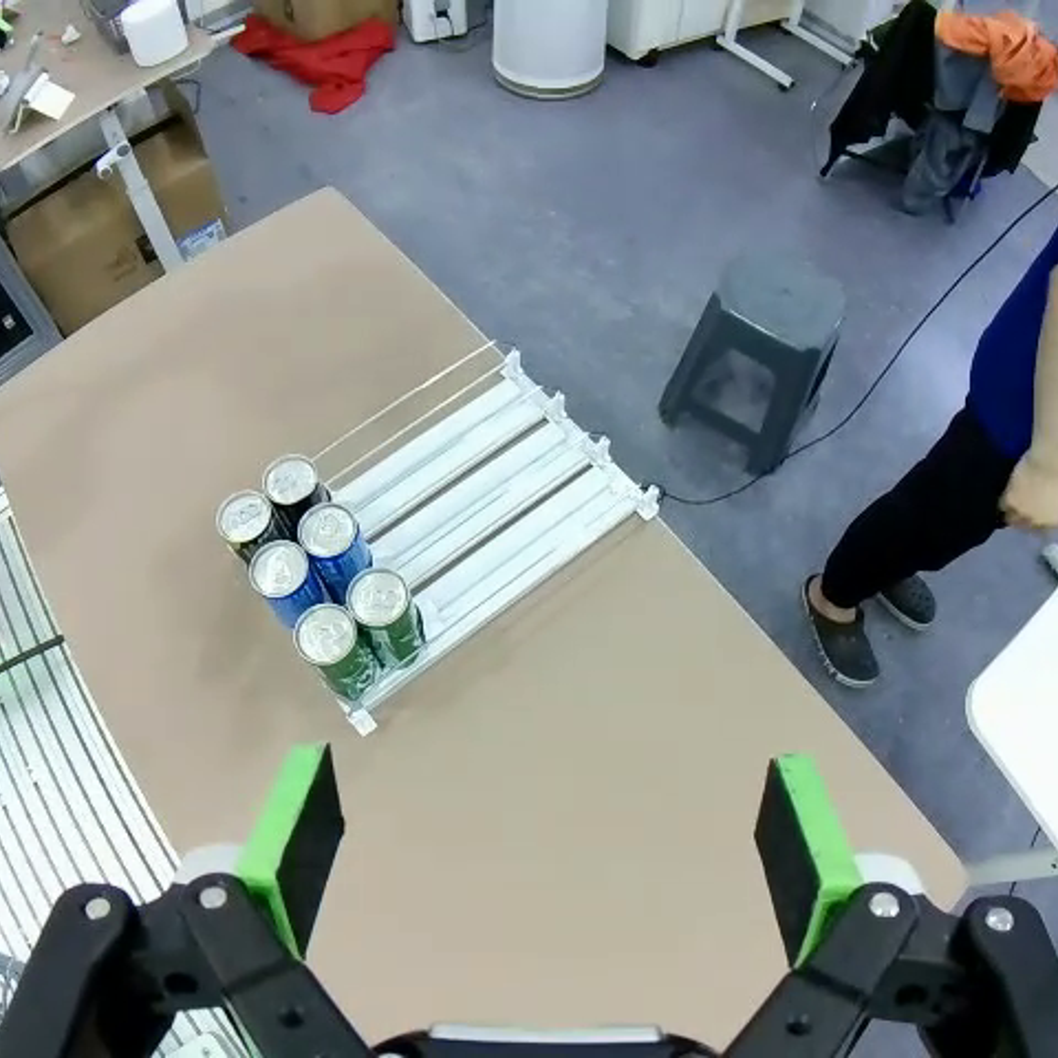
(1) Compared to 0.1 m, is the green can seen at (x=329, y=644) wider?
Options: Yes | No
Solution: No
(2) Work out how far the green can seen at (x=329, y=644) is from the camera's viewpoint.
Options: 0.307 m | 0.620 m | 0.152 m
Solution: 0.620 m
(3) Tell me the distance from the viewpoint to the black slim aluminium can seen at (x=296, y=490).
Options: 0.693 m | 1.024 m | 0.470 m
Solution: 0.693 m
